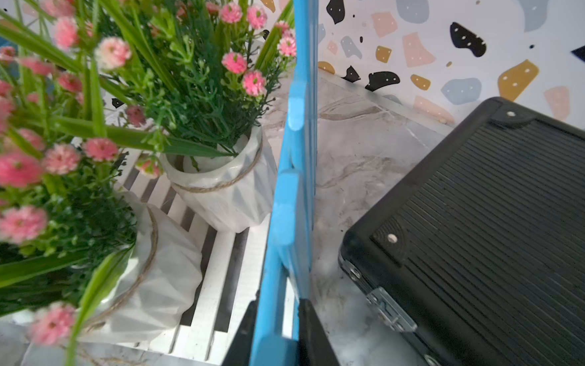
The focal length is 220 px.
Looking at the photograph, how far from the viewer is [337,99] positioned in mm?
330

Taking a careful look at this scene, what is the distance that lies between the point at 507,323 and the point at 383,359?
83mm

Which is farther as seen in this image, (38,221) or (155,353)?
(155,353)

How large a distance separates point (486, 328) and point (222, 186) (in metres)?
0.171

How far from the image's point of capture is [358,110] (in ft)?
1.029

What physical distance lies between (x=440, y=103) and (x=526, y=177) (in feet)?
0.528

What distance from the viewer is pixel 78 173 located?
0.076 meters

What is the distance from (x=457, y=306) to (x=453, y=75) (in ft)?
0.819

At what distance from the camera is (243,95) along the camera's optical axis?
11.3cm

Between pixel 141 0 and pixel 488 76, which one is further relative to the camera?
pixel 488 76

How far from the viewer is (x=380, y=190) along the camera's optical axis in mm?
243

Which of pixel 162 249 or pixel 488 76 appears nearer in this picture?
pixel 162 249

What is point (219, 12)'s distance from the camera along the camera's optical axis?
0.332ft

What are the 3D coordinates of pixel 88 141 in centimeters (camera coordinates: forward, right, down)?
(7.4, -7.2, -1.3)

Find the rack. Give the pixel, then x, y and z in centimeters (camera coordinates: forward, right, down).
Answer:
(207,296), at (18.3, -7.2, 8.9)

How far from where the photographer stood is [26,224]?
62mm

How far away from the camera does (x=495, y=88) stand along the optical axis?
25.5 cm

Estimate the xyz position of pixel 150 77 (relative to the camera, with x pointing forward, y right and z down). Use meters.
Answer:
(0.082, -0.054, -0.037)
